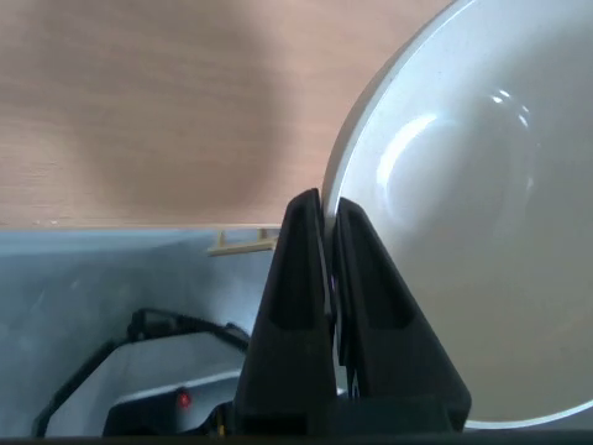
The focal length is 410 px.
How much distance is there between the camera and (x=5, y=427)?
786mm

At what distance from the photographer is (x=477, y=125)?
178mm

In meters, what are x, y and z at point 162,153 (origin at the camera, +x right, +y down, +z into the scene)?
(-0.071, -0.036, 0.214)

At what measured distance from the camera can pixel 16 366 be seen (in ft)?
2.620

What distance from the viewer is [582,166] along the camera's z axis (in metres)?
0.181

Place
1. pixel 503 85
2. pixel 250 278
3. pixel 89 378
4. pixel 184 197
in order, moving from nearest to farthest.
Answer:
pixel 503 85 < pixel 184 197 < pixel 89 378 < pixel 250 278

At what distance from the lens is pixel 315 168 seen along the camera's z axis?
26.9 centimetres

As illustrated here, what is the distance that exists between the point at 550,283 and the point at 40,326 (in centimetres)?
92.6

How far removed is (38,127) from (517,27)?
20.3 cm

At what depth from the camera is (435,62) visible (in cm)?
14.8

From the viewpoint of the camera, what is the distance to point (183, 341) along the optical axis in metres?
0.730

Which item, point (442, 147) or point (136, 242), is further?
point (136, 242)

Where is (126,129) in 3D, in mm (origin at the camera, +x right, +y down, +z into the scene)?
(-86, -47, 204)

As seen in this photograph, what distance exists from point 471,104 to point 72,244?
0.887m

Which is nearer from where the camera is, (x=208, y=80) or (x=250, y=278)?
(x=208, y=80)

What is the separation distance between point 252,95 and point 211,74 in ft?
0.090

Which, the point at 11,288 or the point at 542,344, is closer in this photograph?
the point at 542,344

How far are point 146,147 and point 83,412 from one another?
0.619 metres

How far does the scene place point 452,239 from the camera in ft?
0.625

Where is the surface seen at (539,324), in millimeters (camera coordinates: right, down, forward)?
(112, 47, 184)

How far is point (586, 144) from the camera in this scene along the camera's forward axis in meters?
0.178

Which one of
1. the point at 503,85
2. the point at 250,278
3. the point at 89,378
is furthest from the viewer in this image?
the point at 250,278

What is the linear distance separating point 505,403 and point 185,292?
0.907 m
